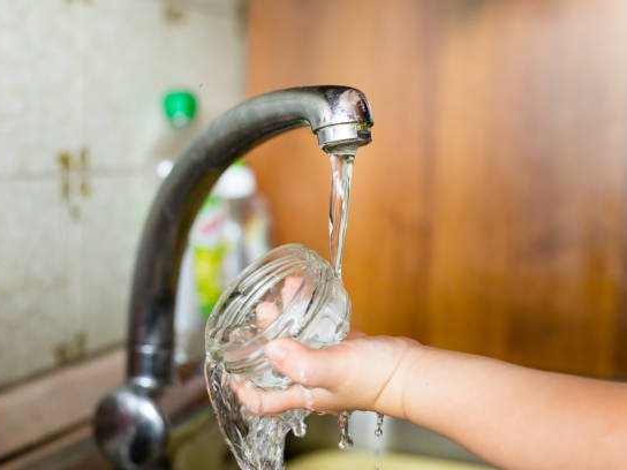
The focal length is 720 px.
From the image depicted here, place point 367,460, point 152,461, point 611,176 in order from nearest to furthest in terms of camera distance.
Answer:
point 152,461 → point 367,460 → point 611,176

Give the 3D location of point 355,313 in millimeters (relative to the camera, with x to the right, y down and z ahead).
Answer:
(66, 125, 1137)

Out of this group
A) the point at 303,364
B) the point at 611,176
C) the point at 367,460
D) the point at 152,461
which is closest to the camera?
the point at 303,364

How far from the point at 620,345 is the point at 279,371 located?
83cm

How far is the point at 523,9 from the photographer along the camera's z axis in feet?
3.47

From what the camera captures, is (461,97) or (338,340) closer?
(338,340)

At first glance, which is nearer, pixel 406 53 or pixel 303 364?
pixel 303 364

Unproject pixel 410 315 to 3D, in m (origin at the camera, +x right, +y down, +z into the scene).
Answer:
(0.15, 0.13, 1.13)

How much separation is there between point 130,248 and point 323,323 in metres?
0.55

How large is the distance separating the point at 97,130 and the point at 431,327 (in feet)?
1.94

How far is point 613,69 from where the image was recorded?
104 cm

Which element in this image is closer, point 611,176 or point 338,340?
point 338,340

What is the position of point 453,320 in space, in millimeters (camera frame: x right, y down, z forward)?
(218, 134, 1120)

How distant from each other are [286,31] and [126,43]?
342mm

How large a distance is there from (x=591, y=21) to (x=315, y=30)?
41 centimetres

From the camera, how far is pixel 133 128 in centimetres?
88

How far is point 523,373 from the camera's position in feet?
1.46

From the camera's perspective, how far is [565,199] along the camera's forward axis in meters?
1.07

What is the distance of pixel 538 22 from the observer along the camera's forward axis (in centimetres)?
106

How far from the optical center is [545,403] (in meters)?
0.43

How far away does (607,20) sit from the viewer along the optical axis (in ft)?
3.37

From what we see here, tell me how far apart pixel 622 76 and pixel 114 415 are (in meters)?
0.85

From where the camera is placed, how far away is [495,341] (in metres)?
1.11
